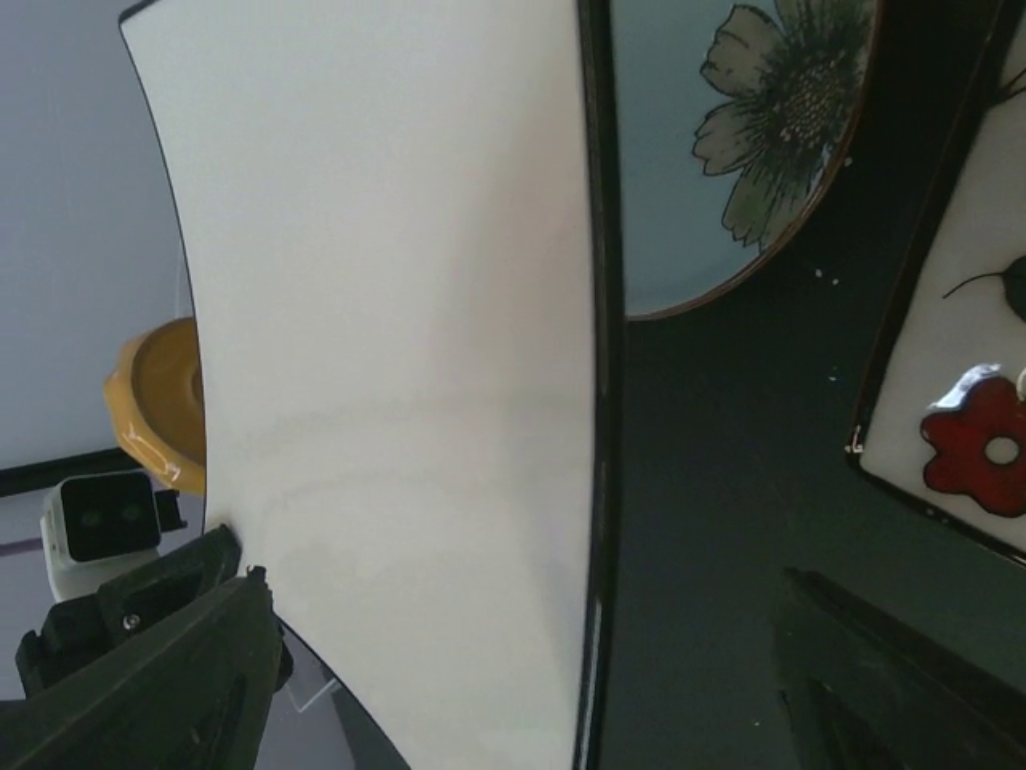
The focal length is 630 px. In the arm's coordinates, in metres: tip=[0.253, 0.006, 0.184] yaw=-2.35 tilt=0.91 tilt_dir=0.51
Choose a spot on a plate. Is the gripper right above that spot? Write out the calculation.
Plate: pixel (739, 97)
Spot straight below the gripper: (568, 585)
Offset right in the image ≈ -0.079 m (measured in the arm's xy plane; from this camera angle, the point appears right of the landing spot)
Offset up in the image ≈ 0.104 m
Image right, in the arm's axes = (cos(yaw), sin(yaw)) = (cos(-2.35), sin(-2.35)) = (-0.703, -0.711)
Image up, in the arm's axes = (-sin(yaw), cos(yaw)) = (0.711, -0.703)
Move = offset right × image right + offset up × image up = -0.079 × (-0.703, -0.711) + 0.104 × (0.711, -0.703) = (0.129, -0.017) m
New position = tip + move = (0.253, 0.006) + (0.129, -0.017) = (0.382, -0.011) m
Length of the move = √(0.129² + (-0.017)²) = 0.130 m
Lined up (within 0.02 m)? 0.130 ≥ 0.02, so no
